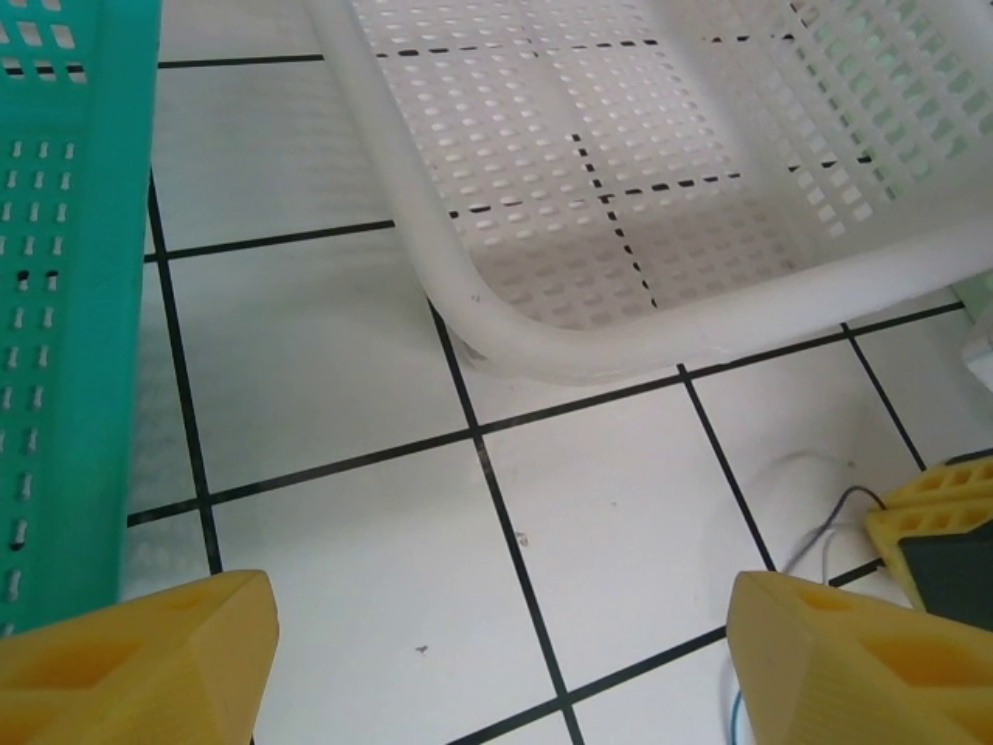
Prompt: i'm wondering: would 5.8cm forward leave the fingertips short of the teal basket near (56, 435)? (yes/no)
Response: No.

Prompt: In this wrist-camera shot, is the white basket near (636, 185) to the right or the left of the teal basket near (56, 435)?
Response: Right.

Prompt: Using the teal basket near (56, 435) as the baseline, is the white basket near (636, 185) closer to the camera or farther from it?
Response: Farther.

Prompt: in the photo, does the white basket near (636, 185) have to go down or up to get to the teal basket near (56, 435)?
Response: Down.

